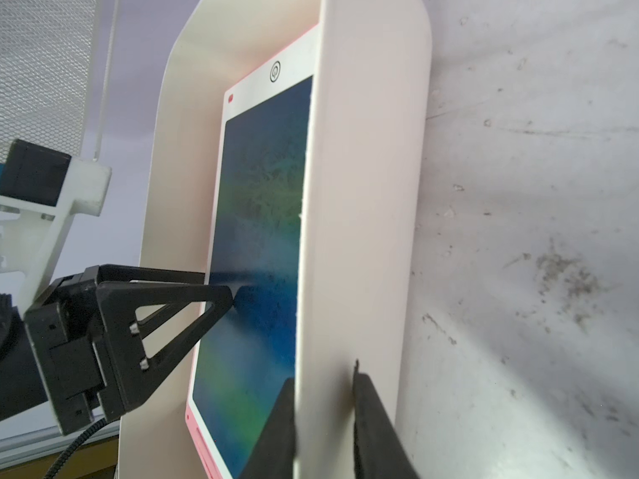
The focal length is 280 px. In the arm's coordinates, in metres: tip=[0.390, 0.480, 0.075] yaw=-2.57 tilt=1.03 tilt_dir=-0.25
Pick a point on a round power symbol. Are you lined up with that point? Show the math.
Round power symbol: at (275, 72)
Going straight down, the gripper lands at: (393, 374)
Offset right in the picture ≈ -0.064 m
Offset up in the picture ≈ 0.163 m
Picture right, in the arm's axes = (cos(yaw), sin(yaw)) = (cos(-2.57), sin(-2.57)) = (-0.841, -0.541)
Picture up, in the arm's axes = (-sin(yaw), cos(yaw)) = (0.541, -0.841)
Move = offset right × picture right + offset up × picture up = -0.064 × (-0.841, -0.541) + 0.163 × (0.541, -0.841) = (0.142, -0.102) m
Goal = tip + move = (0.390, 0.480) + (0.142, -0.102) = (0.532, 0.378) m
Distance to move = √(0.142² + (-0.102)²) = 0.175 m
Lined up (within 0.02 m)? 0.175 ≥ 0.02, so no
